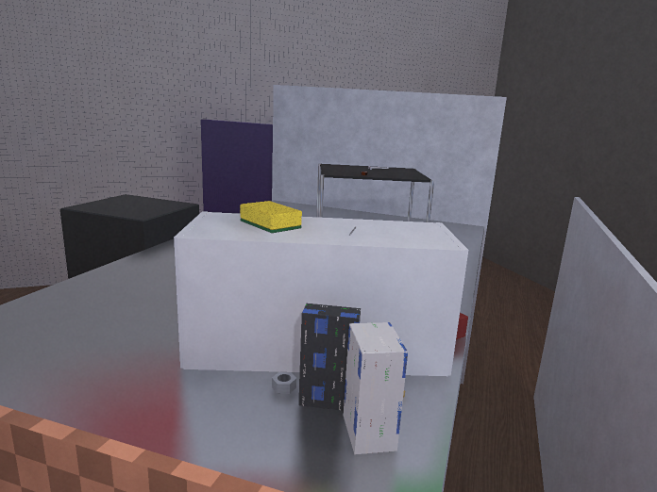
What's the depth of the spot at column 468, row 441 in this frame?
1.967 m, roughly.
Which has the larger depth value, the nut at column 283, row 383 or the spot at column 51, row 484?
The nut at column 283, row 383, by depth.
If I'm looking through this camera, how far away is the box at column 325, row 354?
Approximately 0.783 m.
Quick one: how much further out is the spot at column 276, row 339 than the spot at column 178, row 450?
The spot at column 276, row 339 is farther by 0.192 m.
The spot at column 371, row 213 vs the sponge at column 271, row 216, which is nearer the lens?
Looks like the sponge at column 271, row 216.
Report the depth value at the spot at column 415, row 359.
I'd say 0.913 m.
